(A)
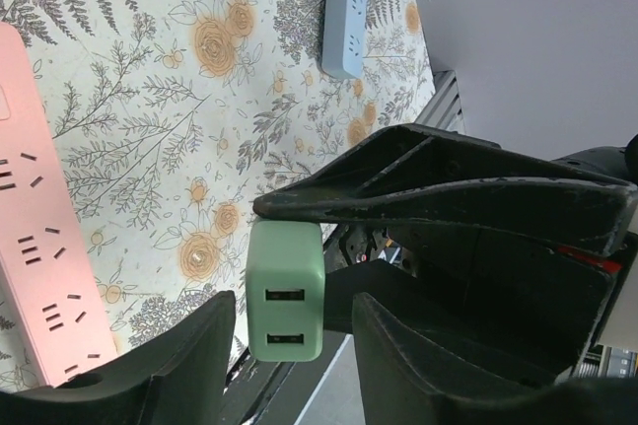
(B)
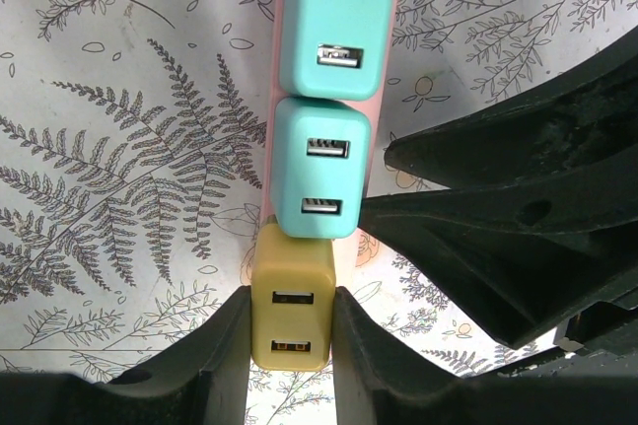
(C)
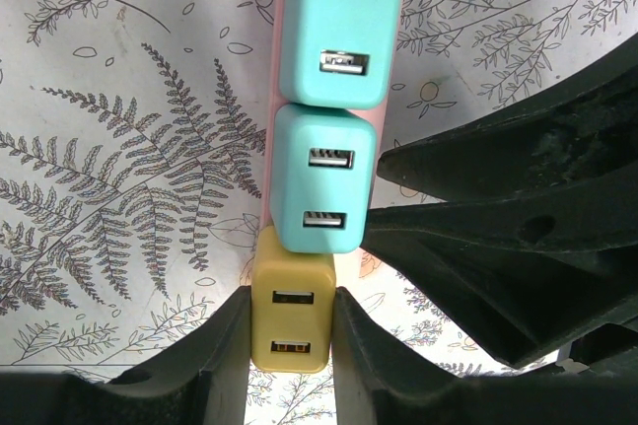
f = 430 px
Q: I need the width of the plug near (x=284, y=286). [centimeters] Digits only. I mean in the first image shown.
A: 2.5
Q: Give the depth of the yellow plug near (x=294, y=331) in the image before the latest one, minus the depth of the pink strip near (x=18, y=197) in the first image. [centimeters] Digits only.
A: -9.3
